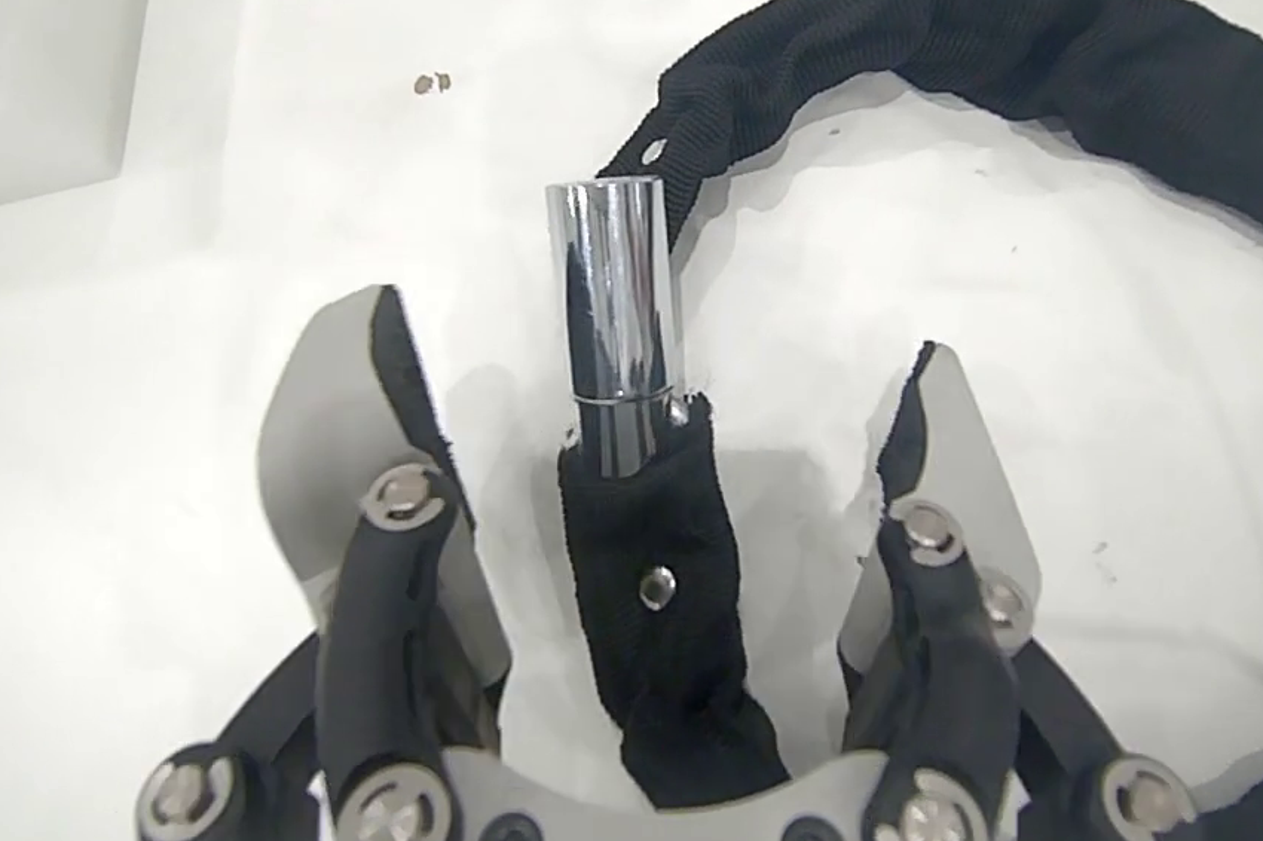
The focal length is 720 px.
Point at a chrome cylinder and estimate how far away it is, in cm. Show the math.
Location: (609, 225)
Endpoints: (603, 178), (635, 471)
Span in the image = sqrt((635 - 603)^2 + (471 - 178)^2) = 295 px
Actual span: about 4.5 cm
Distance from the camera = focal length * actual span / span in the image = 720 * 4.5 / 295 = 11.0 cm
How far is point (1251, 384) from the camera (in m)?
0.13
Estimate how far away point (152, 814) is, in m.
0.07
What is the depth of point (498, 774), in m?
0.06
